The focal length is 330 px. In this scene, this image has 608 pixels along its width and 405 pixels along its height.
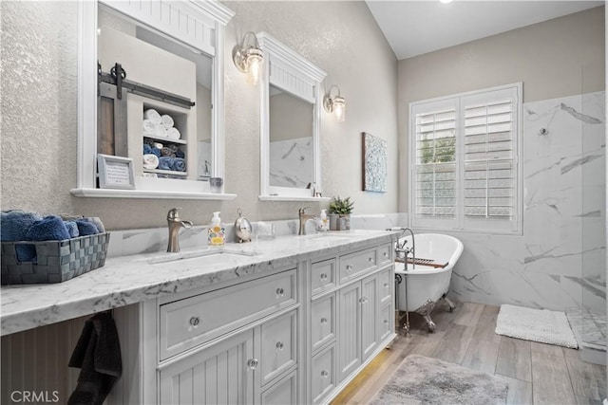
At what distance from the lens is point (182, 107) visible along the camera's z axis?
1.67m

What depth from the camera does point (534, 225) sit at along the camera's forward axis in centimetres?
347

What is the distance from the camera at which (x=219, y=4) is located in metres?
1.84

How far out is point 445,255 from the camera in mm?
3695

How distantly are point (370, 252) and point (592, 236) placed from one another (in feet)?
5.79

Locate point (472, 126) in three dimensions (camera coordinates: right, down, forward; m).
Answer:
(1.94, -0.87, 3.80)

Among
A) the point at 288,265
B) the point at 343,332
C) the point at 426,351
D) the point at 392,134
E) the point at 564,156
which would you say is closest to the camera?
the point at 288,265

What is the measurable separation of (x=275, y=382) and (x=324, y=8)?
2848 millimetres

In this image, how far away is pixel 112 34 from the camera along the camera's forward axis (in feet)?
4.54

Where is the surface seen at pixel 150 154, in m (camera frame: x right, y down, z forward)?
(-0.70, -0.22, 1.51)

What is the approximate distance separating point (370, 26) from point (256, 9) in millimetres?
1962

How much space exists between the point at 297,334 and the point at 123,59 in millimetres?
1433

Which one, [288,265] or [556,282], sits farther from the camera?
[556,282]

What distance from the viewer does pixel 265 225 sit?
209 cm

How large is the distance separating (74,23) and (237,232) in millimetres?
1179

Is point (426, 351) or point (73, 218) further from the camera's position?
point (426, 351)

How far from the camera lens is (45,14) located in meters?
1.18

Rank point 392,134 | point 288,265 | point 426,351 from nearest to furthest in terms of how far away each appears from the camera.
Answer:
point 288,265 < point 426,351 < point 392,134

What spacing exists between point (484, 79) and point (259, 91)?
294cm

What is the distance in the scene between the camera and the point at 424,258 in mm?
3773

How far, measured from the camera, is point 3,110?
3.47 ft

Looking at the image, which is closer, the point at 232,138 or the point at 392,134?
the point at 232,138

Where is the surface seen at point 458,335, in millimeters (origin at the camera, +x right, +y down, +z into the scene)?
(1324, 1141, 2834)
